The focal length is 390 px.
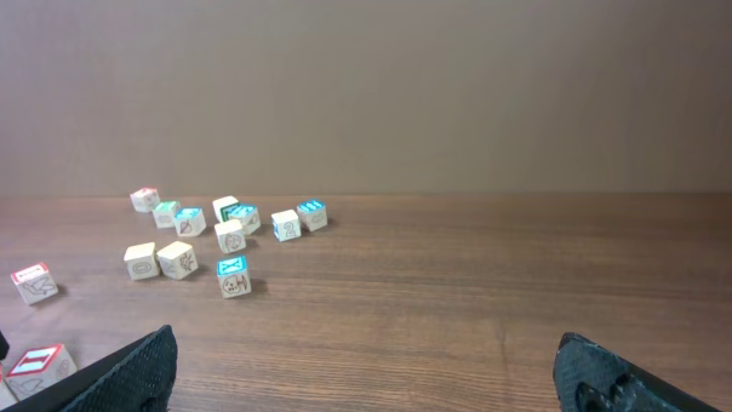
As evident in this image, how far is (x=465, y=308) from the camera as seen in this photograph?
1.245 ft

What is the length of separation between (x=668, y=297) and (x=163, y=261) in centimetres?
53.6

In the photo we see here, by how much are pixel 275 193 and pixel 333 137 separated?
0.479 feet

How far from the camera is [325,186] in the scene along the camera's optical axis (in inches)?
25.90

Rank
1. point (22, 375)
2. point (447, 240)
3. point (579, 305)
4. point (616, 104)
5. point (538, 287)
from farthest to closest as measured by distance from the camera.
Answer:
point (616, 104) > point (447, 240) > point (538, 287) > point (579, 305) > point (22, 375)

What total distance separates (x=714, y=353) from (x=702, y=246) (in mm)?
192

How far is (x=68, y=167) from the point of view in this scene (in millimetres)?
699

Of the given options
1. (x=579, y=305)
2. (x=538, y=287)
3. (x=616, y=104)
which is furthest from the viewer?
(x=616, y=104)

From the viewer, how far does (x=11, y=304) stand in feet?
1.405

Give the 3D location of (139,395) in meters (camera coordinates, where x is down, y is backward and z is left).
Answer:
(0.039, -0.080, 0.046)

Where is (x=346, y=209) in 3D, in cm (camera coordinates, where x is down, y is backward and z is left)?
(0.5, -60.2, 3.0)

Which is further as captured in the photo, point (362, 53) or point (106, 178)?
point (106, 178)

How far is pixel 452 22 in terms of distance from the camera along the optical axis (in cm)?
52.8

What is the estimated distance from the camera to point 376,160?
2.055ft

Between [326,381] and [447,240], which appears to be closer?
[326,381]

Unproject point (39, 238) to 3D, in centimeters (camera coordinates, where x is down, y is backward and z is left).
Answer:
(4.7, -57.4, 48.2)

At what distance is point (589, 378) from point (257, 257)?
448 mm

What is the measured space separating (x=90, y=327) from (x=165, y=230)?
8.16 inches

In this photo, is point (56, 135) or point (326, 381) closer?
point (326, 381)

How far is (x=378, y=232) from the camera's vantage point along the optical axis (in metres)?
0.531

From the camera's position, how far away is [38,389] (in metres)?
0.303

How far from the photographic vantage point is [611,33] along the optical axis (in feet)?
1.680

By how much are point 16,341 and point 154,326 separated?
0.131 m
